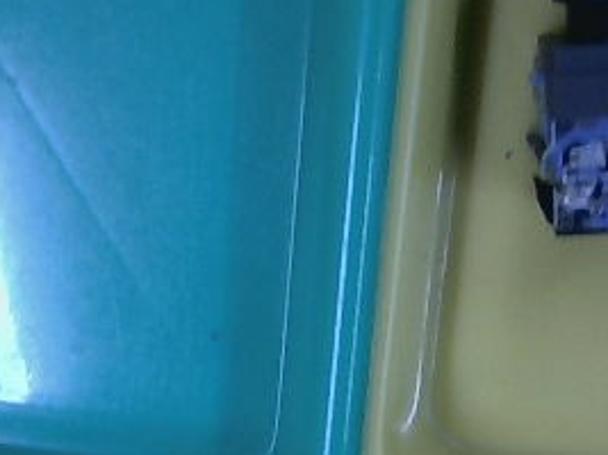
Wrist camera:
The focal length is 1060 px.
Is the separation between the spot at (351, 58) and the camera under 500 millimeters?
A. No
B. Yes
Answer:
B. Yes
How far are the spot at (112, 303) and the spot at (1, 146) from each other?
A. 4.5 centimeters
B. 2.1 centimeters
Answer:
A. 4.5 centimeters
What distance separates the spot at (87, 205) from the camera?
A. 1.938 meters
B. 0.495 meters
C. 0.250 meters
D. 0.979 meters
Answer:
C. 0.250 meters
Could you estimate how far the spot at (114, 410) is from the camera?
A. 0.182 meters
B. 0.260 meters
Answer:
B. 0.260 meters
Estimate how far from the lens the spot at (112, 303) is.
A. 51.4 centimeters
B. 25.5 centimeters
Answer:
B. 25.5 centimeters
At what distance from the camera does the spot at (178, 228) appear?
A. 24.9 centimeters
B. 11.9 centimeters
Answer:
A. 24.9 centimeters
